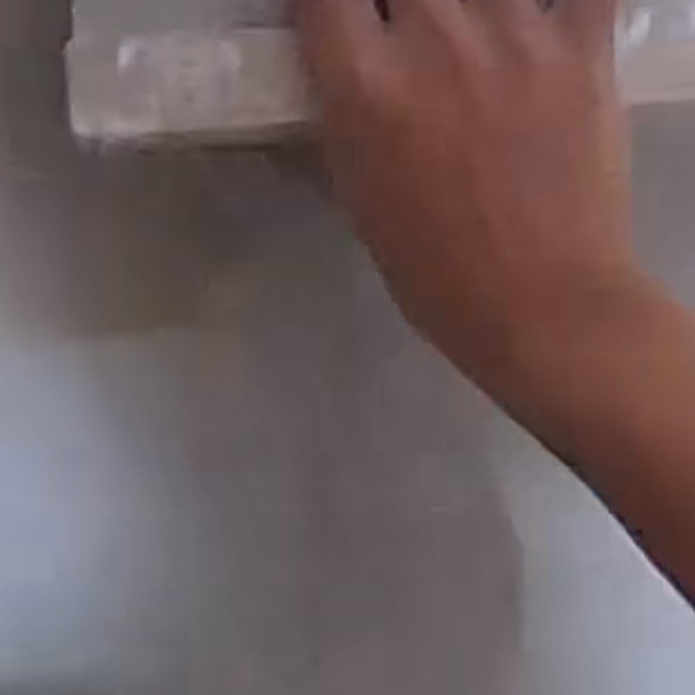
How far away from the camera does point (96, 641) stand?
1.718 feet

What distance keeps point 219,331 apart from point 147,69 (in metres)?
0.137

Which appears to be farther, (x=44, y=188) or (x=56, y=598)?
(x=56, y=598)

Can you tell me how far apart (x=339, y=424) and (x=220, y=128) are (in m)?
0.167

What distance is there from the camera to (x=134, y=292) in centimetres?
44.6

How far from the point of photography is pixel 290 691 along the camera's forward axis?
0.544 metres

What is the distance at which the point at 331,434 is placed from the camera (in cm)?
48.5

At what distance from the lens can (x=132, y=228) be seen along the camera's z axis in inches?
17.16

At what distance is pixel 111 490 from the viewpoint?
1.608 ft

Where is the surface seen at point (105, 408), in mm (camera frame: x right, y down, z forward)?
(-93, 23, 469)

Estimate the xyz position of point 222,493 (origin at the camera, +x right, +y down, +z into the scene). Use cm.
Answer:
(-5.1, 5.9, 49.8)

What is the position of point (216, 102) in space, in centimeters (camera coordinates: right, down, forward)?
(-3.8, -7.1, 34.7)

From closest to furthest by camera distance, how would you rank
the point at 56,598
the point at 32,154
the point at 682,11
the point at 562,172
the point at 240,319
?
the point at 562,172 < the point at 682,11 < the point at 32,154 < the point at 240,319 < the point at 56,598

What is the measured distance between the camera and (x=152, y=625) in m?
0.526

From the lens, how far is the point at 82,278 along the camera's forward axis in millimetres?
439

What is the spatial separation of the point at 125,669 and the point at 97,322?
0.561 ft

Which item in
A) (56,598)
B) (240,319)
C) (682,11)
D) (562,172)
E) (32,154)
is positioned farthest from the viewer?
(56,598)

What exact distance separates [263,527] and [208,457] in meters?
0.041

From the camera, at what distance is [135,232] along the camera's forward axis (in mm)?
436

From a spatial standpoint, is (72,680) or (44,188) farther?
(72,680)

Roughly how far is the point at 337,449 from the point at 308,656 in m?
0.105

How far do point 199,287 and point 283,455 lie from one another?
0.082 metres

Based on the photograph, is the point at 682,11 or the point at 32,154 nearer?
the point at 682,11
